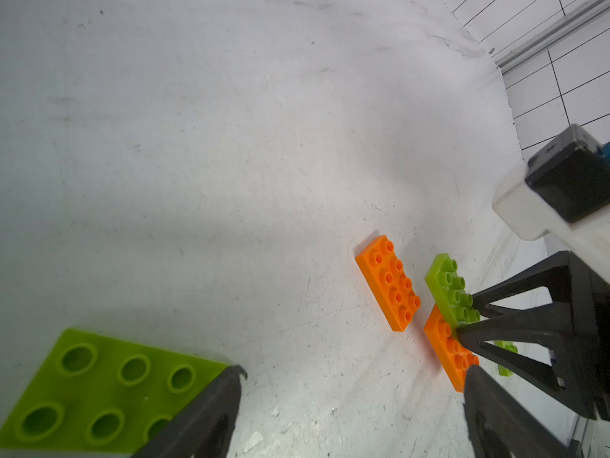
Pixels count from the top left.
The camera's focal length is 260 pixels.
How far is the lime-green lego brick located at (107, 390) laterally from where the fingertips are?
A: right 8 cm
B: left 8 cm
B
How far into the scene is the lime-green lego brick located at (107, 390), counting from the camera?
A: 9 cm
B: 6 cm
C: 4 cm
A
